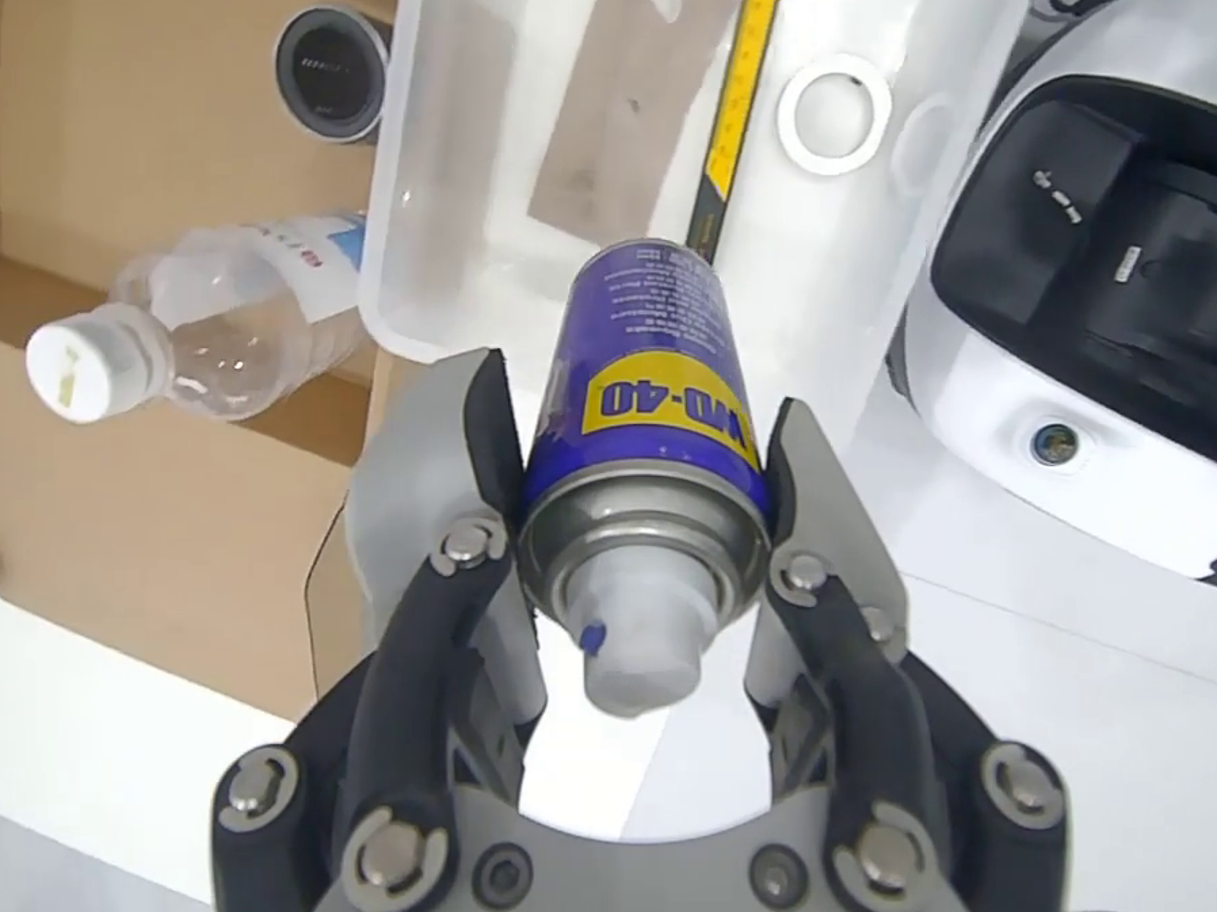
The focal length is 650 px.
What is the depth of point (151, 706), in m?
0.49
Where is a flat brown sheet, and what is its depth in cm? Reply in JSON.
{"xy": [614, 80], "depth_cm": 30.0}
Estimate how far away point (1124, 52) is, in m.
0.62
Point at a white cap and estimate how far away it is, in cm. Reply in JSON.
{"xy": [94, 369], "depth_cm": 17.4}
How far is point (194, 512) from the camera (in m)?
0.36
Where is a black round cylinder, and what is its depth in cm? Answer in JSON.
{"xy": [332, 73], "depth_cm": 25.3}
